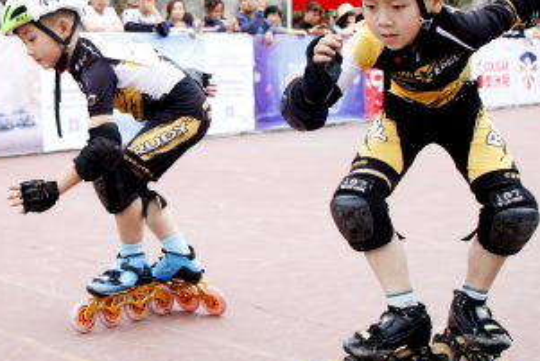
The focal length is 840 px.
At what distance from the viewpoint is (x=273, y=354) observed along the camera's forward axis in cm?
377

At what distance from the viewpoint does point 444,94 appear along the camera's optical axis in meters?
3.37

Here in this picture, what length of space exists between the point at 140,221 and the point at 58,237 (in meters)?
2.14

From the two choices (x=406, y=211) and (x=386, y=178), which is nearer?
(x=386, y=178)

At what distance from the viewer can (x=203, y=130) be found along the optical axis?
4438mm

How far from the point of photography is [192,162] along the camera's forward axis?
34.7 ft

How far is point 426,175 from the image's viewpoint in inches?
368

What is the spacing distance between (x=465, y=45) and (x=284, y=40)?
11.6 meters

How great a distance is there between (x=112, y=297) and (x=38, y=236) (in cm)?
227

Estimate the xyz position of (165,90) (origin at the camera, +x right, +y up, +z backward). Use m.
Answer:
(-0.54, 0.47, -4.32)

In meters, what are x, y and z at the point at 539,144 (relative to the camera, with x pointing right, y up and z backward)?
(3.72, 0.52, -12.17)

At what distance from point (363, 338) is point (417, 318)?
24 cm

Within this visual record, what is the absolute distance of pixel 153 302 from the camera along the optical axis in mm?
4419

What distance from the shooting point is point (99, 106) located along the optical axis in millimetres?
3735

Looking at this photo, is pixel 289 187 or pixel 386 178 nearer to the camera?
pixel 386 178

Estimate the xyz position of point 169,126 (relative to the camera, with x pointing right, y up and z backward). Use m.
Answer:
(-0.52, 0.28, -4.27)

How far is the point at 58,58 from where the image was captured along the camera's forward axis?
12.9 feet

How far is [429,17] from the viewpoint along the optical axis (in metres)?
3.14

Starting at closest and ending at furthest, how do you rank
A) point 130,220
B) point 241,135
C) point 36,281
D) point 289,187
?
point 130,220 → point 36,281 → point 289,187 → point 241,135

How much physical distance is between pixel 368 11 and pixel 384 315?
118 cm

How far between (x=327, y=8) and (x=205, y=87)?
17743 mm

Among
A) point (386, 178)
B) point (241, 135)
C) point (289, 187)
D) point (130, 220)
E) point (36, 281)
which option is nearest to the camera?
point (386, 178)

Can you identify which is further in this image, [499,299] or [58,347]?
[499,299]
